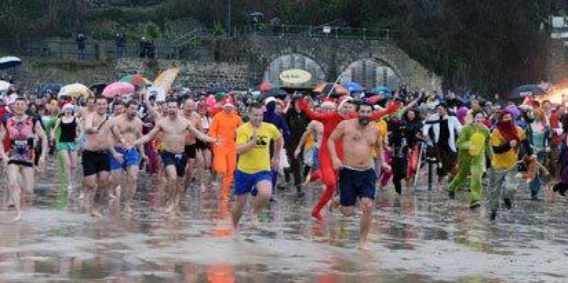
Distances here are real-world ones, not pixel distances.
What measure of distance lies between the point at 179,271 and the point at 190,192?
989cm

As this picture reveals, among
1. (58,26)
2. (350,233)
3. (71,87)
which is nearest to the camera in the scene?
(350,233)

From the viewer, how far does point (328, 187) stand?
1691 cm

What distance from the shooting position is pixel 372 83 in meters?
64.1

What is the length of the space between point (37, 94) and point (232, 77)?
58.5 ft

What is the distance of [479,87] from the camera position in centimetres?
6634

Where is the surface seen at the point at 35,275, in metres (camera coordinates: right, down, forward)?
(-2.11, 1.13, 11.64)

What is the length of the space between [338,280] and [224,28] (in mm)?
53194

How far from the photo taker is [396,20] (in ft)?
219

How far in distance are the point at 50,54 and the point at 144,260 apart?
45789mm

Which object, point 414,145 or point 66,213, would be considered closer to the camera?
point 66,213

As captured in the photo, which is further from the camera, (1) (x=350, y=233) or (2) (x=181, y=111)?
(2) (x=181, y=111)

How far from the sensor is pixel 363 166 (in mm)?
14535

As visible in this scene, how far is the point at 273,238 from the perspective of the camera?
14.9 metres

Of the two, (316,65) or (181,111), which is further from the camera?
(316,65)

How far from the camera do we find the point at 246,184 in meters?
15.6

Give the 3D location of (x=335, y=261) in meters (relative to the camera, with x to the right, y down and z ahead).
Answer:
(0.49, 1.14, 13.02)

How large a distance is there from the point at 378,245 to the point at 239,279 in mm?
3265

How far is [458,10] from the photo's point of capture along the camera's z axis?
6685 cm

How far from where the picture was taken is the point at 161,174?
24064mm

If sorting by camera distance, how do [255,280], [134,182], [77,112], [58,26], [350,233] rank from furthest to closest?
[58,26] > [77,112] > [134,182] > [350,233] > [255,280]

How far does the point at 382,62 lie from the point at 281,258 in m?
51.5

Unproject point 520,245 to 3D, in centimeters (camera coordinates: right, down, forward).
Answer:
(260, 114, 1518)
